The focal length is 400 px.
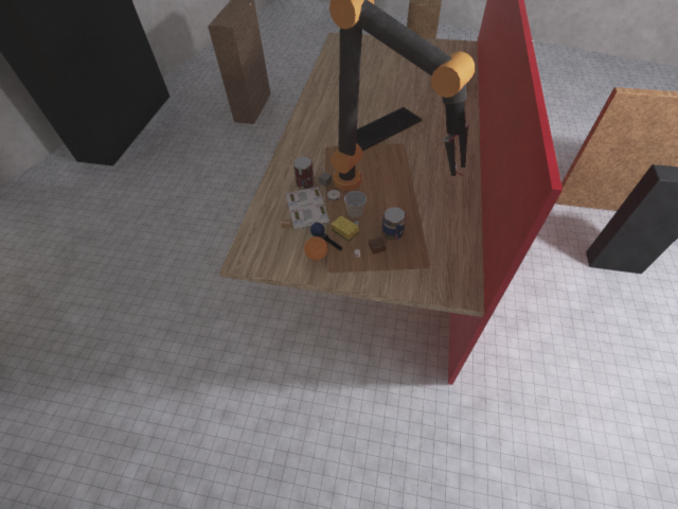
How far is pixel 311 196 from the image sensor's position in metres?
1.562

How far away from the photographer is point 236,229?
2.294 m

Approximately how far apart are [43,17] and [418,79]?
195.8cm

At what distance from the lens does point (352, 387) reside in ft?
5.642

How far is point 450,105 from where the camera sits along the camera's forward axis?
1.126 m

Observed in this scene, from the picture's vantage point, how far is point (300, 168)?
1.518 metres

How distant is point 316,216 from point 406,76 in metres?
1.093

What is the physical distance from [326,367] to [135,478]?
0.850 metres

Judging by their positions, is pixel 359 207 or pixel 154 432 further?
pixel 154 432

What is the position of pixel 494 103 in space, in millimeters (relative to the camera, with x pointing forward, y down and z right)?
(1553, -589, 606)

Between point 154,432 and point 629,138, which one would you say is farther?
point 629,138

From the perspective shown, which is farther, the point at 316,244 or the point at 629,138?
the point at 629,138

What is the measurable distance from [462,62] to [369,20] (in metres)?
0.274

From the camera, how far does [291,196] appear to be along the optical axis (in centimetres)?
156.6

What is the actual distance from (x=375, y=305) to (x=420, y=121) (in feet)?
2.953

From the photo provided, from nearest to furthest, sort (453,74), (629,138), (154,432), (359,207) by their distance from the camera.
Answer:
1. (453,74)
2. (359,207)
3. (154,432)
4. (629,138)

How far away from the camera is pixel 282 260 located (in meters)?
1.389

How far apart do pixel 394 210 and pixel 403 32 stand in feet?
1.792

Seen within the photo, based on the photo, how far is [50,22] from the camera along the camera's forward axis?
2.082 metres

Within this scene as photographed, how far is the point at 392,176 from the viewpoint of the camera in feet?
5.359

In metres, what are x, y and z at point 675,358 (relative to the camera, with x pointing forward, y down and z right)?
(1.755, 0.460, 1.483)

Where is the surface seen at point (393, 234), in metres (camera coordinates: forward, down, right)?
(1.400, -0.069, 0.192)

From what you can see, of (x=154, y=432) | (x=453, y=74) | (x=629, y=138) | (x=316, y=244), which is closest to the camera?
(x=453, y=74)
